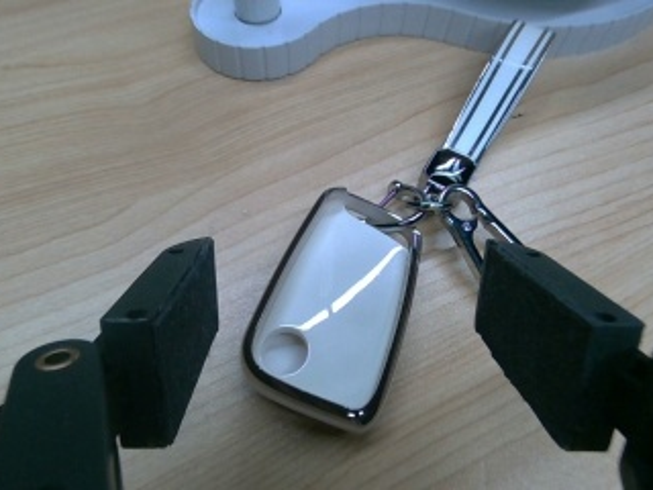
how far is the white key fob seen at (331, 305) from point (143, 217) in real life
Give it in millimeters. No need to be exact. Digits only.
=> 75
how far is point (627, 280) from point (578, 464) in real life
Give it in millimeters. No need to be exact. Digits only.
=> 63
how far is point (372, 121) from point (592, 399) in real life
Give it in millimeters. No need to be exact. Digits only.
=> 133
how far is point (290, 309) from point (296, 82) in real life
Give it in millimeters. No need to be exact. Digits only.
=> 108
